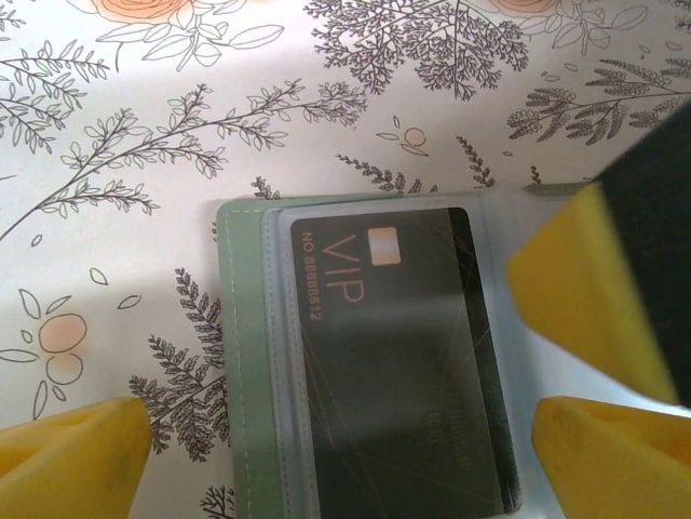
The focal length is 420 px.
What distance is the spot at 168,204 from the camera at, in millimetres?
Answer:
132 millimetres
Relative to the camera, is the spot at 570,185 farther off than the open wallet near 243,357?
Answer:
yes
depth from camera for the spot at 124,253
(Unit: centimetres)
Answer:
12.7 centimetres
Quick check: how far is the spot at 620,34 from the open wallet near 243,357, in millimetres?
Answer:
190 millimetres
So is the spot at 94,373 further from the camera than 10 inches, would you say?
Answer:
no
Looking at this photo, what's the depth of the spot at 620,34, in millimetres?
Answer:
168 millimetres
